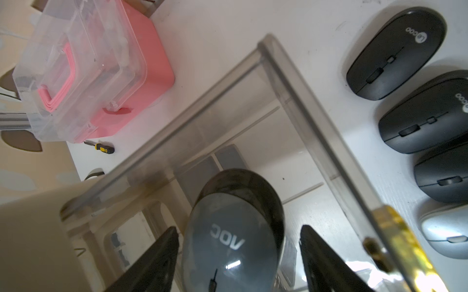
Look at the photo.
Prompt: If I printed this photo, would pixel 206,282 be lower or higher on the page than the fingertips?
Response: lower

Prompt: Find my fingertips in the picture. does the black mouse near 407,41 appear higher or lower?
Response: higher

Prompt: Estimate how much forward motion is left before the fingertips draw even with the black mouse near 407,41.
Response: 13.5 centimeters

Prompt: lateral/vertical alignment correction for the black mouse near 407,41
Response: 17.6 centimeters to the right; 10.1 centimeters up

